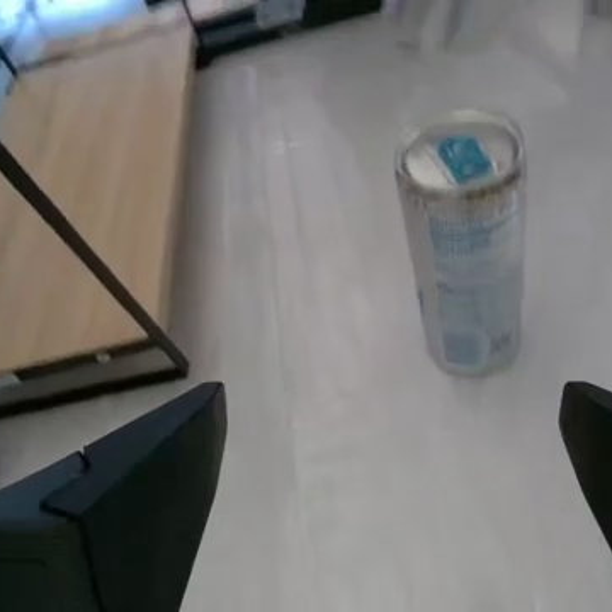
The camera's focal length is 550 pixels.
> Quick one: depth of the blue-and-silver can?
22.2 cm
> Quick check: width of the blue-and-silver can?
4.8 cm
